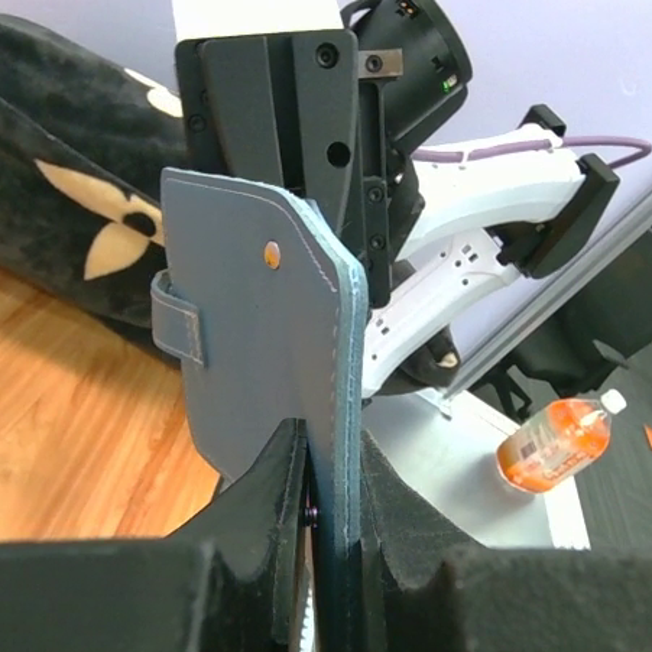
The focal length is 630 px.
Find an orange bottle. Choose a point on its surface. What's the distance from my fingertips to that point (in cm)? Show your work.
Where the fingertips would meet: at (331, 431), depth ≈ 14.9 cm
Orange bottle: at (560, 441), depth ≈ 88.5 cm
Ahead = object depth − fingertip depth = 88.5 − 14.9 = 73.6 cm
Right of the fingertips ≈ 32.1 cm
Down from the fingertips ≈ 10.7 cm
Total distance = √(ahead² + right² + down²) = √(73.6² + 32.1² + 10.7²) = 81.0 cm
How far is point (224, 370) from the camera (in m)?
0.154
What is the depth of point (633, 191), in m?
0.794
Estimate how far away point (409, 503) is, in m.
0.094
